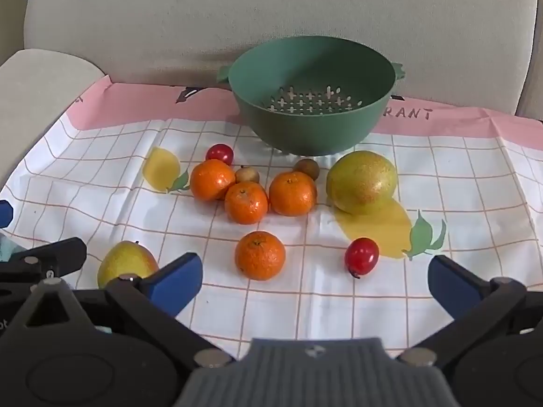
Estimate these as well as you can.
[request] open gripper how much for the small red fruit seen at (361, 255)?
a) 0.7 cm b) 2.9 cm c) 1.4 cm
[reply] b
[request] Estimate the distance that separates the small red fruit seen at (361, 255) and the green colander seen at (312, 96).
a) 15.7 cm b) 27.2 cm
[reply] b
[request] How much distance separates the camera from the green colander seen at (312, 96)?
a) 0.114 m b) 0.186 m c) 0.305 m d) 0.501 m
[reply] d
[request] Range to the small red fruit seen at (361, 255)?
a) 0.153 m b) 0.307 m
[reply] b
